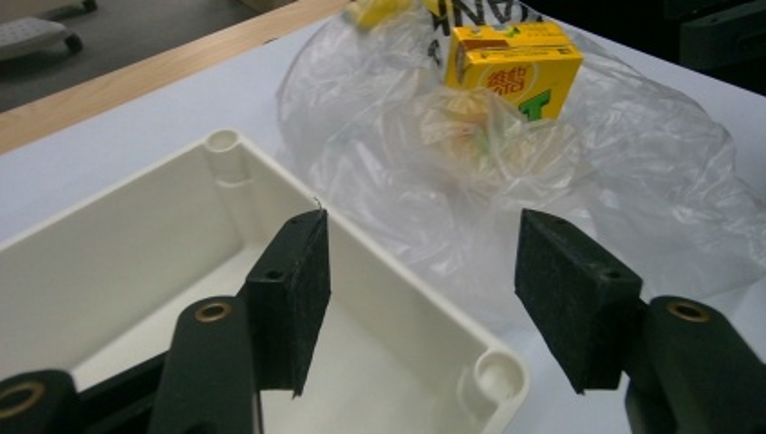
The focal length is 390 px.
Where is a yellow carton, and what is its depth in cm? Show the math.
Position in the image: (517, 58)
Edges: (453, 35), (572, 82)
Size in pixels = sqrt((572 - 453)^2 + (82 - 35)^2) = 128 px
Real size ≈ 7.2 cm
Distance = focal length * real size / size in pixels = 390 * 7.2 / 128 = 21.9 cm
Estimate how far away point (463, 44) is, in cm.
21.2
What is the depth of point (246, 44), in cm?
44.3
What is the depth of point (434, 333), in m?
0.161
